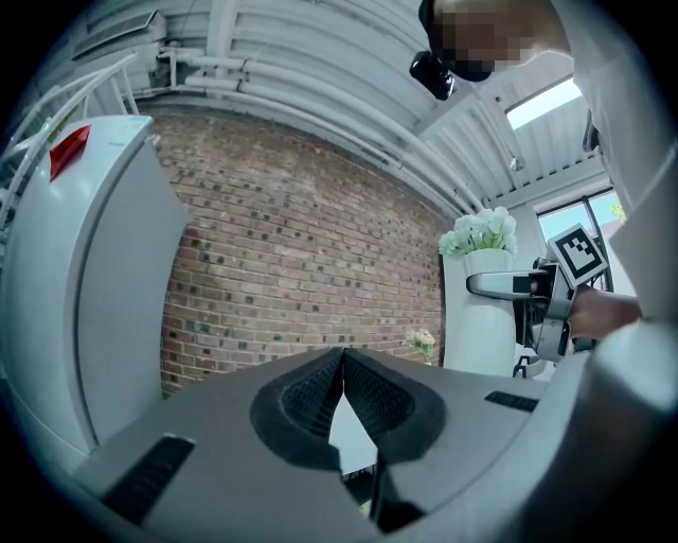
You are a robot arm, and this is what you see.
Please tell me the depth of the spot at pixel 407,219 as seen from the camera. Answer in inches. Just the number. 57.2
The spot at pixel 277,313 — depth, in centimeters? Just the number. 78.7
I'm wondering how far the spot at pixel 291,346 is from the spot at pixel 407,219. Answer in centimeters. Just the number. 144.4
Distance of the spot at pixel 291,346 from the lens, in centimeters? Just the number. 78.9
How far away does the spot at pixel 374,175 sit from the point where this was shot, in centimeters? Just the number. 135.2
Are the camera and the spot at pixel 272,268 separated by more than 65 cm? Yes
